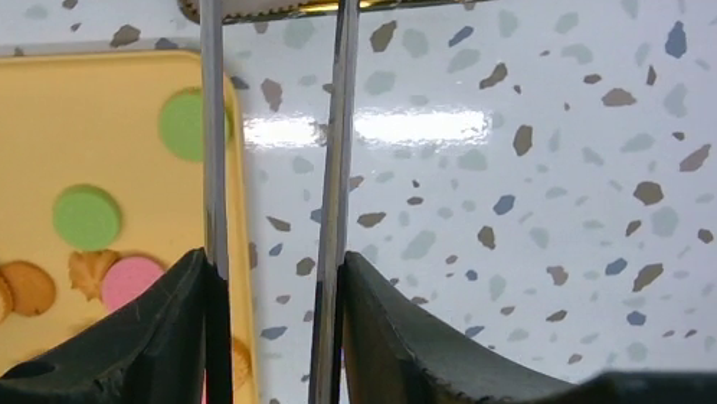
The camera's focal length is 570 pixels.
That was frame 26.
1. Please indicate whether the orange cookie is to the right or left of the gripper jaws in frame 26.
left
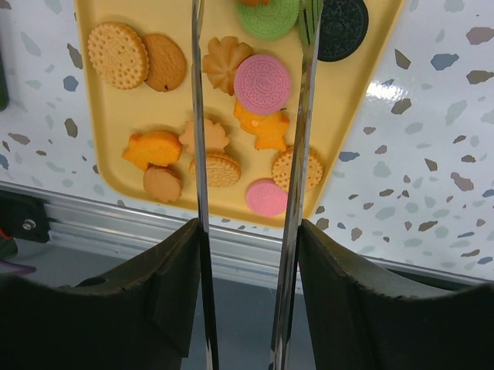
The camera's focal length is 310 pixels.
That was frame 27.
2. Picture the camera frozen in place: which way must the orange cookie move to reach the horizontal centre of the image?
right
